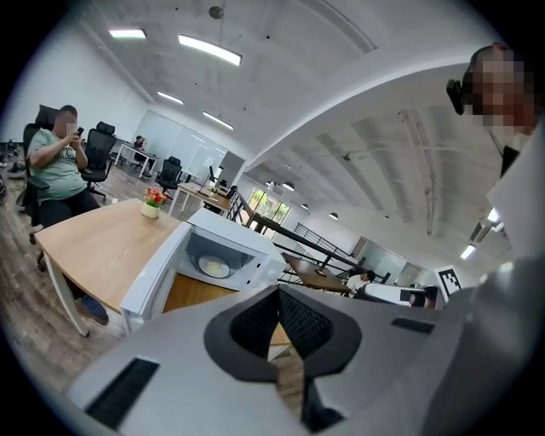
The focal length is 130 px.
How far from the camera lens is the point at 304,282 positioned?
114.6 centimetres

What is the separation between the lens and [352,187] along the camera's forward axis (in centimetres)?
432.3

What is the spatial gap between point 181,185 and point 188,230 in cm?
203.5

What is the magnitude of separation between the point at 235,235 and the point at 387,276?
6.059 metres

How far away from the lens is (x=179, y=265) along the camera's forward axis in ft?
1.413

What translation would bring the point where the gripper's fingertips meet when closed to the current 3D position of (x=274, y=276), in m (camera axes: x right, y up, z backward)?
(-0.006, -0.196, -0.435)

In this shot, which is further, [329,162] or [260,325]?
[329,162]

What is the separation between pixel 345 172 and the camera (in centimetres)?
377.2

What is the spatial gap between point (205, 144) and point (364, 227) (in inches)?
292.15

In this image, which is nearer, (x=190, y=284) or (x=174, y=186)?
(x=190, y=284)

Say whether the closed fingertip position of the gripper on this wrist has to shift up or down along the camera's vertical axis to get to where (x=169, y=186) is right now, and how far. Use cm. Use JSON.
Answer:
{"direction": "up", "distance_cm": 84.5}

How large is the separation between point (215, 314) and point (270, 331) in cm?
5.5

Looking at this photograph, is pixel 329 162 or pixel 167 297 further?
pixel 329 162

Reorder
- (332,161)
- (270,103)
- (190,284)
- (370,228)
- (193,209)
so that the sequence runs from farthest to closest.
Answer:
(370,228), (332,161), (193,209), (270,103), (190,284)

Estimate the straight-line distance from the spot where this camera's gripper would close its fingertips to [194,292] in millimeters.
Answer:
516

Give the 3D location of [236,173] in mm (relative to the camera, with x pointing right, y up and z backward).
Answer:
(-1591, 1982, -5132)

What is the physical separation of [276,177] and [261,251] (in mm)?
6369

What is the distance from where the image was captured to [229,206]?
93.86 inches

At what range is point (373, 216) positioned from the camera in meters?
4.892

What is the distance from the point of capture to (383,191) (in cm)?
332.7

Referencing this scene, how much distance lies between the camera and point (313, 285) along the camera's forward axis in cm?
116.6

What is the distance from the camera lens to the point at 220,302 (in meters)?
0.074

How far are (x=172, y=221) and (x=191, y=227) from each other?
0.576 m

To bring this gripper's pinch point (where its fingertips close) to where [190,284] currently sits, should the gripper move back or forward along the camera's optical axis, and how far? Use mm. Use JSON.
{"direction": "forward", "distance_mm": 337}

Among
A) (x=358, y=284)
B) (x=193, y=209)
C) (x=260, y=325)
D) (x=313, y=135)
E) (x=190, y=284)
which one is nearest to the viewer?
(x=260, y=325)

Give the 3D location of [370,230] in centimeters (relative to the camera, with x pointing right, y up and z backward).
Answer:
(419.3, -44.3, -487.6)

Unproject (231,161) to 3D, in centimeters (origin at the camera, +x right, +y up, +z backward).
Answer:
(-176.5, 242.9, -489.1)
